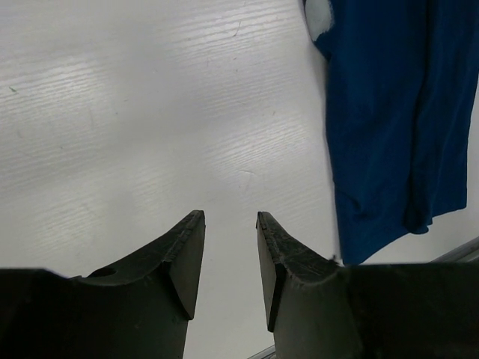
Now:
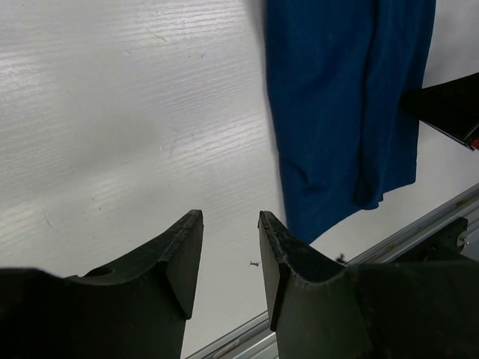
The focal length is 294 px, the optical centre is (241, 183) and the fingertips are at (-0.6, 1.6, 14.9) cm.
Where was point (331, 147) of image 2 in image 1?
[382, 179]
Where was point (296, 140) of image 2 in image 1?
[350, 175]
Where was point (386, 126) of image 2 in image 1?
[436, 159]
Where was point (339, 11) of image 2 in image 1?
[391, 65]
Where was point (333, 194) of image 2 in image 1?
[383, 220]
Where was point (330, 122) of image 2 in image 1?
[381, 158]
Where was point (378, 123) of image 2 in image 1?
[428, 157]
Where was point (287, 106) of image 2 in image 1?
[343, 147]
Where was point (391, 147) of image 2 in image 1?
[440, 177]
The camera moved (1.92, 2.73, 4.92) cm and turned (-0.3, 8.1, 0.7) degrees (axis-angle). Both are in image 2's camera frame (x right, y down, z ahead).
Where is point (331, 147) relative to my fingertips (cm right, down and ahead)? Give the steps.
Match in image 1: (382, 179)
Lens distortion: small
Without the rotation = (382, 179) rotated by (0.3, -8.1, -0.7) degrees = (334, 176)
Shift in y = 176 − 147 = 29 px
Pixels from centre = 176 − 183 = -7 px
Depth = (focal length × move down − pixels from centre × move ahead) ÷ shift = (294 × 2.73 − (-7) × 4.92) ÷ 29 = (802.62 − (-34.44)) ÷ 29 = 837.06 ÷ 29 = 28.9 cm
Right of the camera = (x − centre x) × depth ÷ focal length = (331 − 241) × 28.9 ÷ 294 = 8.8 cm
Down from the camera = (y − centre y) × depth ÷ focal length = (147 − 183) × 28.9 ÷ 294 = -3.5 cm
Offset = (right, down, depth) − fingertips = (8.8, -3.5, 28.9) − (-0.6, 1.6, 14.9) = (9.4, -5.1, 14.0) cm
Is that point where the fingertips would close? no
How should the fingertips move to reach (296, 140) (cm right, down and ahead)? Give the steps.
Match in image 1: (350, 175)
Lens distortion: small
Without the rotation = (350, 175) rotated by (0.3, -8.1, -0.7) degrees = (305, 173)
Shift in y = 173 − 140 = 33 px
Pixels from centre = 173 − 183 = -10 px
Depth = (focal length × move down − pixels from centre × move ahead) ÷ shift = (294 × 2.73 − (-10) × 4.92) ÷ 33 = (802.62 − (-49.2)) ÷ 33 = 851.82 ÷ 33 = 25.8 cm
Right of the camera = (x − centre x) × depth ÷ focal length = (296 − 241) × 25.8 ÷ 294 = 4.8 cm
Down from the camera = (y − centre y) × depth ÷ focal length = (140 − 183) × 25.8 ÷ 294 = -3.8 cm
Offset = (right, down, depth) − fingertips = (4.8, -3.8, 25.8) − (-0.6, 1.6, 14.9) = (5.4, -5.4, 10.9) cm
Is that point where the fingertips would close? no
